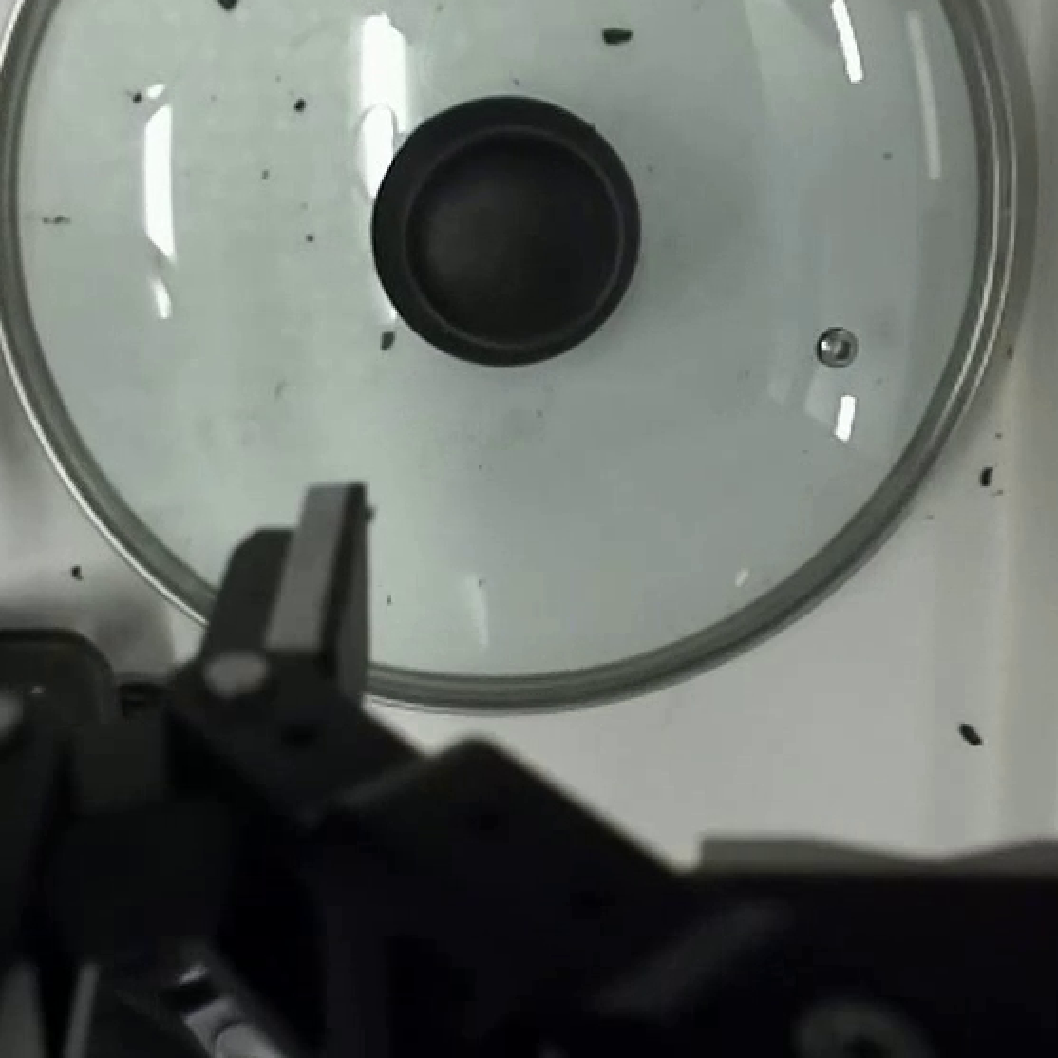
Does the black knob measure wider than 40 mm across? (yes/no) Yes
